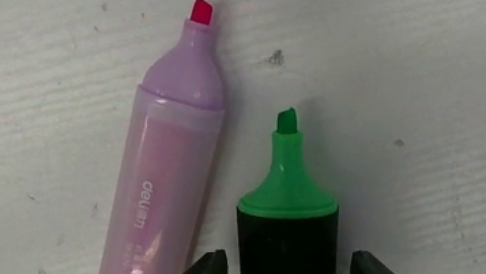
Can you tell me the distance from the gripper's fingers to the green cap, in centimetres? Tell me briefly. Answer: Distance from the fingertips to the green cap: 1.5 centimetres.
